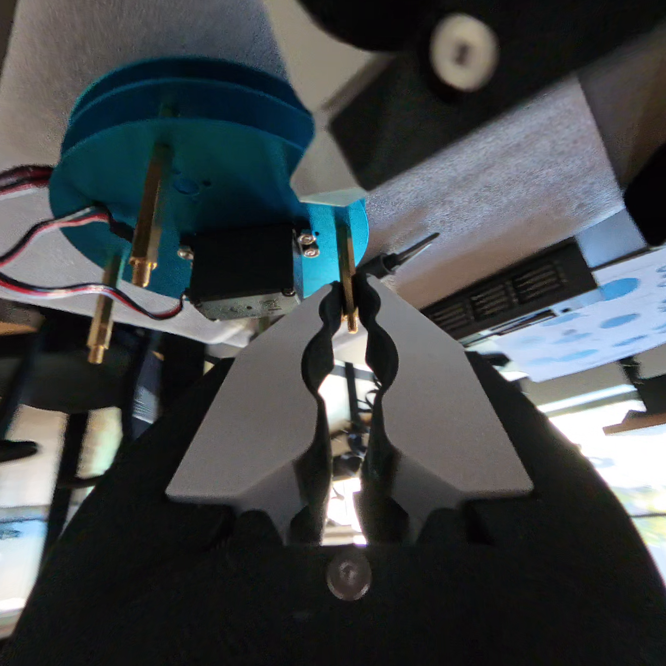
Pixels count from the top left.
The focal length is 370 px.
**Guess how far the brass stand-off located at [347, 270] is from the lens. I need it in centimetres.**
14.3 cm

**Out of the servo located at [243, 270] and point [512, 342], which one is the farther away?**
Point [512, 342]

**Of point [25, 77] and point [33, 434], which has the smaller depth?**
Point [25, 77]

